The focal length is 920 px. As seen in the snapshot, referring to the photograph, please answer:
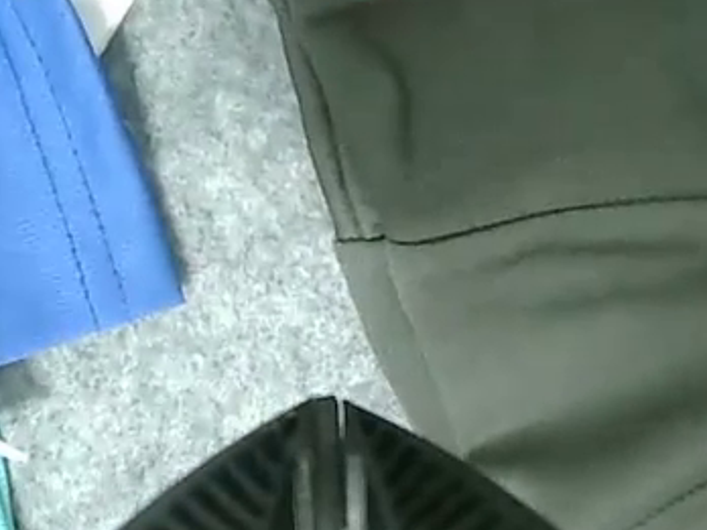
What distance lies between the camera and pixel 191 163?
168 millimetres

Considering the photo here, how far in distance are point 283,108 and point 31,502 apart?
0.098 metres

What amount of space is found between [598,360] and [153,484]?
0.093m

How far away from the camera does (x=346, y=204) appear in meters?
0.169

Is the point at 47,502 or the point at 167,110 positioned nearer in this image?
the point at 167,110

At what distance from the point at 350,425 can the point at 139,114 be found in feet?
0.245

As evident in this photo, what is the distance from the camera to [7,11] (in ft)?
0.495

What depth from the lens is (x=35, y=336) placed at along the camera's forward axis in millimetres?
167

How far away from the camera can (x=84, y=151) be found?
0.525ft

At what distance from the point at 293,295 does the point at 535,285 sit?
46 millimetres

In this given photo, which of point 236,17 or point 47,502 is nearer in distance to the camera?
point 236,17

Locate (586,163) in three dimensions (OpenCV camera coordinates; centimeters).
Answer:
(4.2, -1.8, 16.3)

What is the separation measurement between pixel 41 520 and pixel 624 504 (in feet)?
0.393

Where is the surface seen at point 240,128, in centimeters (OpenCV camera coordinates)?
(-2.0, -2.4, 16.6)

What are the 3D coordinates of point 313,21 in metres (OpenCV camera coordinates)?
(-0.007, -0.042, 0.159)

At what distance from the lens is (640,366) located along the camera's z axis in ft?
0.572

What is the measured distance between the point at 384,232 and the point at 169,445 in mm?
63

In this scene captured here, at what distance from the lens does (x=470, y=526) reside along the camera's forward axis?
0.101 meters

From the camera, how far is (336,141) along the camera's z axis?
16.5cm

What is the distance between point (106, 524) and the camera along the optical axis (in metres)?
0.194
